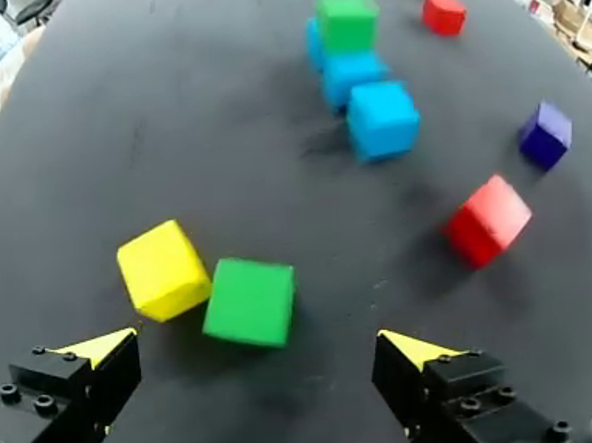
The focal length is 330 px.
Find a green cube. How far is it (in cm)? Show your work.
Pixel: (250, 301)
Opposite edges: (244, 342), (256, 263)
Apparent size = √((256 − 244)² + (342 − 263)²) = 80 px
Actual size ≈ 3.2 cm
Depth = focal length × actual size ÷ apparent size = 330 × 3.2 ÷ 80 = 13.2 cm
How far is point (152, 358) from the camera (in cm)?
14.4
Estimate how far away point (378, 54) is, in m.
0.222
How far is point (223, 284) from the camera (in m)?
0.128
